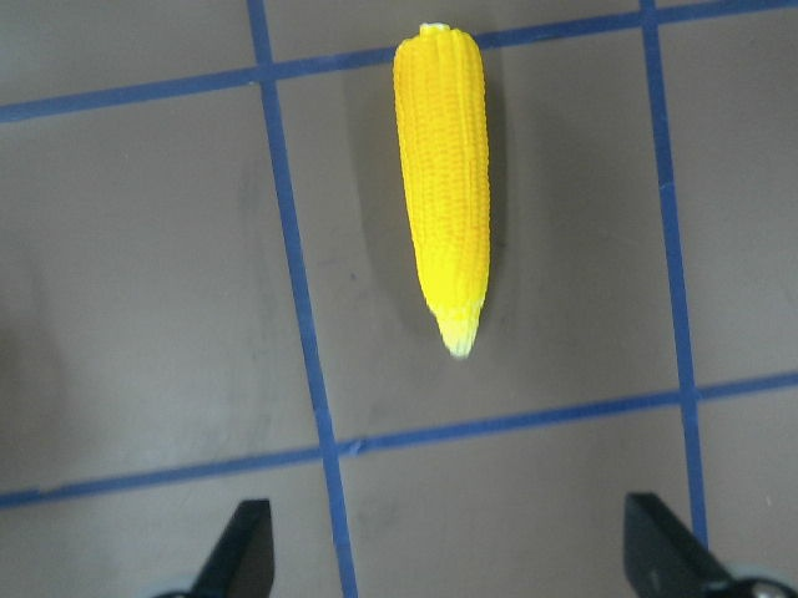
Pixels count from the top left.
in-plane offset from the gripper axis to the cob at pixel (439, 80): right by 0.7 cm and up by 16.0 cm
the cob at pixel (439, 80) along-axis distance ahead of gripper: 17.0 cm
